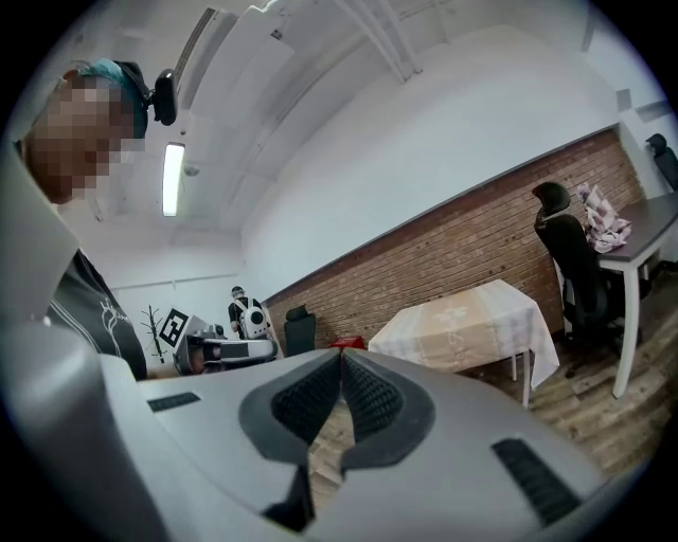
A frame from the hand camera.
The depth of point [438, 229] is 1.23 m.
The estimated depth of the tablecloth at [466, 324] from the camera is 0.56 m.
In the real scene, point [360, 239] and the tablecloth at [466, 324] are separated by 1.16 m, point to point.
From where the picture was taken, point [238, 134] is about 1.43 m away.
The straight-line distance between point [249, 208] and point [411, 143] is 2.90 m.
Point [411, 143] is at a depth of 1.12 m.
Between point [360, 239] and point [225, 356], the one that lies farther from the camera is point [360, 239].
